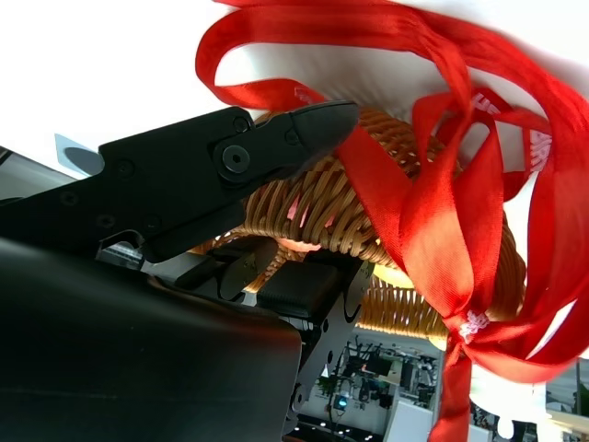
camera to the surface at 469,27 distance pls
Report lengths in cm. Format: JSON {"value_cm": 14.7}
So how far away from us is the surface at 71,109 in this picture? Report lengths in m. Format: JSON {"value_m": 0.288}
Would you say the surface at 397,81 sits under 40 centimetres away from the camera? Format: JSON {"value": true}
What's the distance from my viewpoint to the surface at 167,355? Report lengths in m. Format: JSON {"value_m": 0.068}
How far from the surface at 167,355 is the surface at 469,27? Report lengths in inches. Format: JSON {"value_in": 6.4}
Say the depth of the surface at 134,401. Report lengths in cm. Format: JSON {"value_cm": 6.5}
